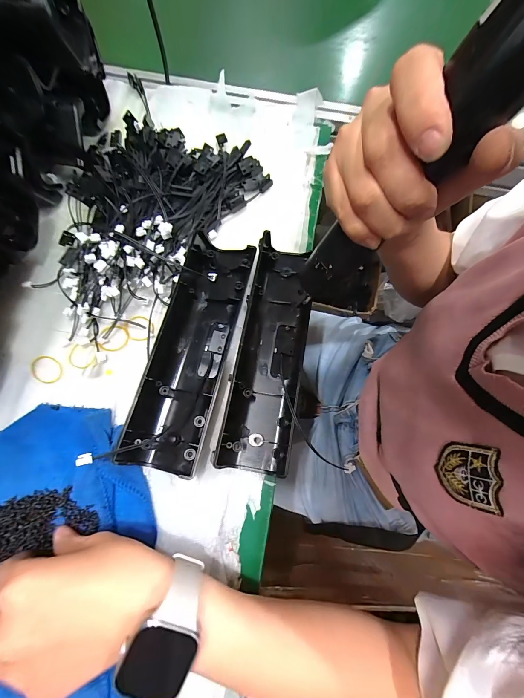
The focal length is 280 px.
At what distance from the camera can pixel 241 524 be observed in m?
0.26

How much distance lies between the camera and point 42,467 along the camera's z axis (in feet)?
0.85

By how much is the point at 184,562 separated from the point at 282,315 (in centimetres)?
23.6

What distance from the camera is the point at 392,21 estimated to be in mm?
598

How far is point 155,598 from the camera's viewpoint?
0.17 meters

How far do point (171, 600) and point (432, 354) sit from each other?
26.4 centimetres

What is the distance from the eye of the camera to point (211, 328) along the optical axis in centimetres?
30.9

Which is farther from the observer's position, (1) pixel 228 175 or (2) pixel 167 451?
(1) pixel 228 175

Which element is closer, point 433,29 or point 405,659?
point 405,659

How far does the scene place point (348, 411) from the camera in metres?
0.42

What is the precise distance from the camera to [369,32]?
590 mm

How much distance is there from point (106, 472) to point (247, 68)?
4.201 ft

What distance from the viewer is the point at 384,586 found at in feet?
1.67

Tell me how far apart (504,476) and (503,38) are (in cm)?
22.1

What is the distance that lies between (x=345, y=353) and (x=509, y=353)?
13.18 inches

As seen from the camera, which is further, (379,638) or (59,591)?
(379,638)

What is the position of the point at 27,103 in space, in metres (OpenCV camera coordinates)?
(-0.236, -0.248, 0.295)

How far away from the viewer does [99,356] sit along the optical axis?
0.29m

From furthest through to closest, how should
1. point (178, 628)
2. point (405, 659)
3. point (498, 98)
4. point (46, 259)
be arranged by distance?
point (46, 259), point (405, 659), point (178, 628), point (498, 98)

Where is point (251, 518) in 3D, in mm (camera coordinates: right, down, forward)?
(-9, 158, 261)

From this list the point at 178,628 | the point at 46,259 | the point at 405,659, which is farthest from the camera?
the point at 46,259

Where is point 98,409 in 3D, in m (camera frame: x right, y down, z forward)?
(-0.160, 0.060, 0.280)

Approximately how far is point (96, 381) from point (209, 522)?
17.7cm
